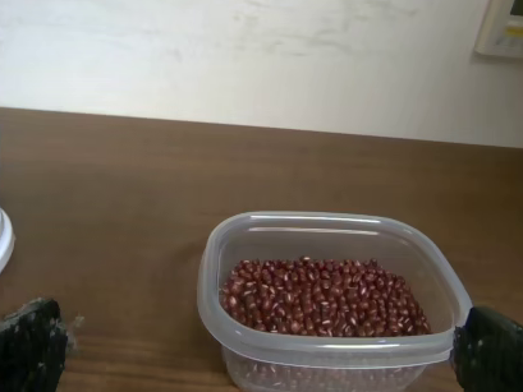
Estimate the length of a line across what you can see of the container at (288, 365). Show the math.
Real span ≈ 15.7 cm
Edges: (198, 305), (469, 305)
Span in the image = 469 - 198 = 271 px
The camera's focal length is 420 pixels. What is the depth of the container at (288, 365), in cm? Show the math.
Depth = focal length × real span / span in the image = 420 × 15.7 / 271 = 24.3 cm
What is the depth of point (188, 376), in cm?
26.4
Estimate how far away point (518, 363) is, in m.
0.074
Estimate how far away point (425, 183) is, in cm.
52.9
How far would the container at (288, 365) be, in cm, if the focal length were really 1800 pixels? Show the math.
Depth = focal length × real span / span in the image = 1800 × 15.7 / 271 = 104.3 cm
